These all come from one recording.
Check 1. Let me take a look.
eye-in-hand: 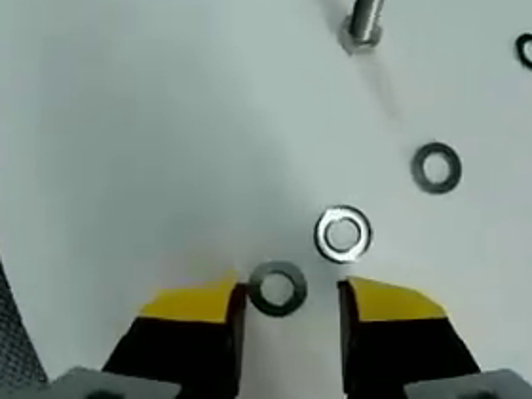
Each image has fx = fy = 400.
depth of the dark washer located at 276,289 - 13.4 centimeters
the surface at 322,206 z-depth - 13.7 centimeters
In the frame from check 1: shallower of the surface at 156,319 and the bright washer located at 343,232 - the surface at 156,319
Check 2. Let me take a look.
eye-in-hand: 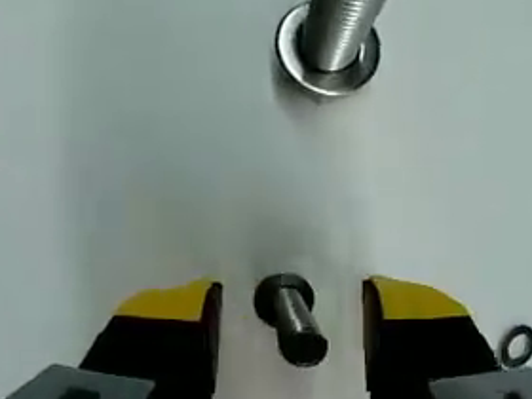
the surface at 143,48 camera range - 14.3 centimeters
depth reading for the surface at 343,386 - 13.6 centimeters
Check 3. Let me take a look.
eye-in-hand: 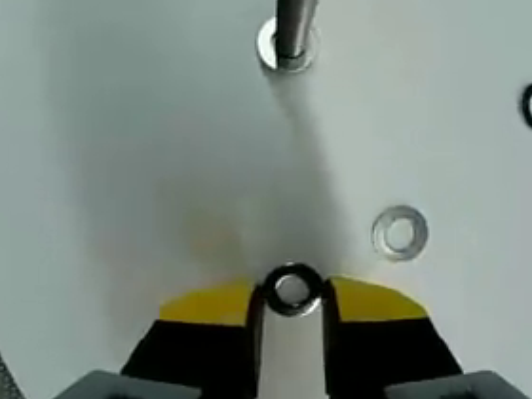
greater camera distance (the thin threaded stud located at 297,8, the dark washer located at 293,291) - the dark washer
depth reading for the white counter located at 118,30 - 12.7 centimeters
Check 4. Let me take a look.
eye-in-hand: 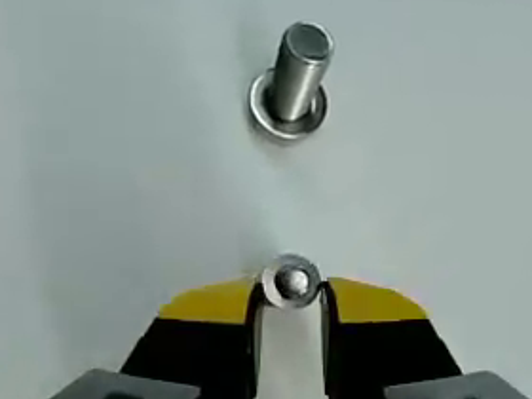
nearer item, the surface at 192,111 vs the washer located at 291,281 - the washer located at 291,281
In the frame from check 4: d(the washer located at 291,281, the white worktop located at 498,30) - 22.3 centimeters
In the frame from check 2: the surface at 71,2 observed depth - 14.4 centimeters
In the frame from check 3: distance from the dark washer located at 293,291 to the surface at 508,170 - 8.9 centimeters
